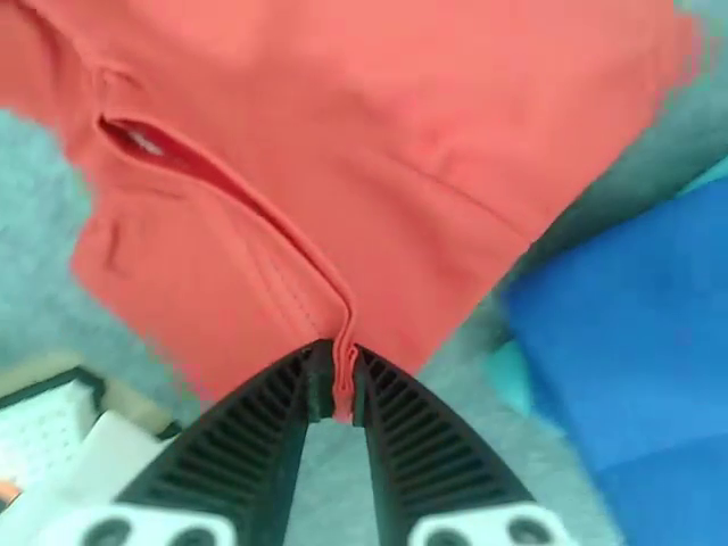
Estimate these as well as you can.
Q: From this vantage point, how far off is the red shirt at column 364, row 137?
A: about 185 millimetres
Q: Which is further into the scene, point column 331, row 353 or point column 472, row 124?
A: point column 472, row 124
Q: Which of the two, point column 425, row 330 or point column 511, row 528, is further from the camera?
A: point column 425, row 330
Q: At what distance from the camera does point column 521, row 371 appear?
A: about 212 millimetres
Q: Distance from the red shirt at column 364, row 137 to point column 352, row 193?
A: about 21 millimetres
